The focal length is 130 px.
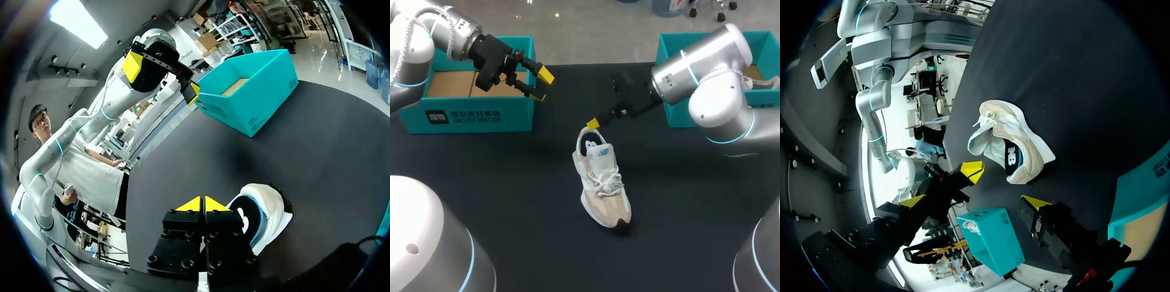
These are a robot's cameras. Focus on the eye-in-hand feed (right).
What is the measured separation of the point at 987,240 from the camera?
38.9cm

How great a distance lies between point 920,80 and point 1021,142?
4693 millimetres

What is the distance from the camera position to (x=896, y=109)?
3.592 metres

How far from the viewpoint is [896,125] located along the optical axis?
11.114 feet

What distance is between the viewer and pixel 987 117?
31.9 cm

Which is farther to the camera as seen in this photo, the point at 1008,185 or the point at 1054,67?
the point at 1008,185

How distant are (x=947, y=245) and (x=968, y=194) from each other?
1.936 meters

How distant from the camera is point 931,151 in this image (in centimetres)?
248.9

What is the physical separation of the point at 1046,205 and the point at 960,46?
955 mm

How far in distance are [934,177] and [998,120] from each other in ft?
0.656

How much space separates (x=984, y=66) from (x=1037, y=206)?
0.502 meters

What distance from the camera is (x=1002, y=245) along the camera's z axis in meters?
0.394

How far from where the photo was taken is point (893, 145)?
313.9cm

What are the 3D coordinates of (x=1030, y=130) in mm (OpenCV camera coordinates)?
(148, -49, 310)

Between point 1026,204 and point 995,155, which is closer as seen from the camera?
point 1026,204

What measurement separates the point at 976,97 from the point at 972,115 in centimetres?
10.2

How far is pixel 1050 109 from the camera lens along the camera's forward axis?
24.6cm

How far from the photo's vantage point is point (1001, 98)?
15.27 inches

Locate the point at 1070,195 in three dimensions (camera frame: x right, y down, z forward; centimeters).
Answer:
(22.6, 10.9, 22.5)

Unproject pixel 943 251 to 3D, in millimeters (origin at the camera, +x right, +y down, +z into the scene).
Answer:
(-602, 2000, 1873)

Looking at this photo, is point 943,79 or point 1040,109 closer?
point 1040,109

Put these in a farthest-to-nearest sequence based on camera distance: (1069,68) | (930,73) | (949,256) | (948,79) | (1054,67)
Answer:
(930,73) → (948,79) → (949,256) → (1054,67) → (1069,68)

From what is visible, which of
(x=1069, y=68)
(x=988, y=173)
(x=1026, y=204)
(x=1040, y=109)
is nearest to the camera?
(x=1026, y=204)
